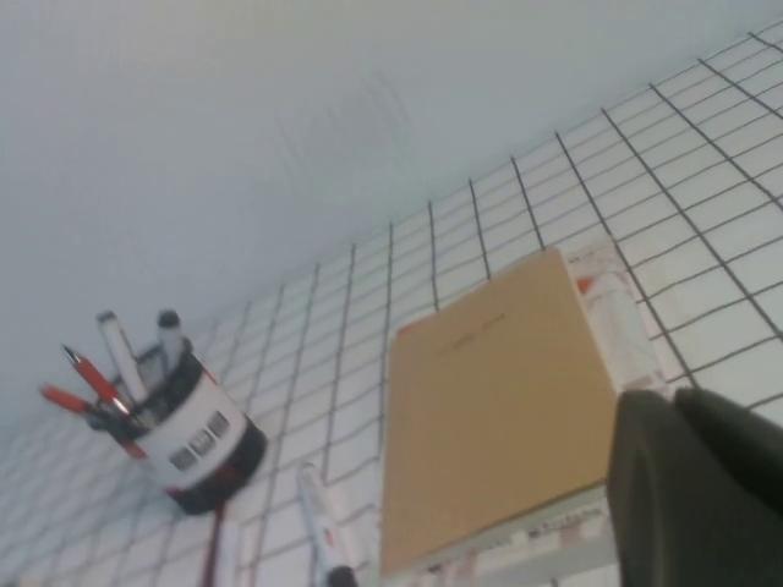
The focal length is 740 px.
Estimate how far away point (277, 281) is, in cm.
85.1
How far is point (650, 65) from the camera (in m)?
0.710
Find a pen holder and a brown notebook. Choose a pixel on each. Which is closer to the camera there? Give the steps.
Pen holder: pixel (202, 449), depth ≈ 53.5 cm
Brown notebook: pixel (502, 394), depth ≈ 41.6 cm
Comparison: 41.6 < 53.5
Closer: brown notebook
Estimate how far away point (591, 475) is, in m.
0.335
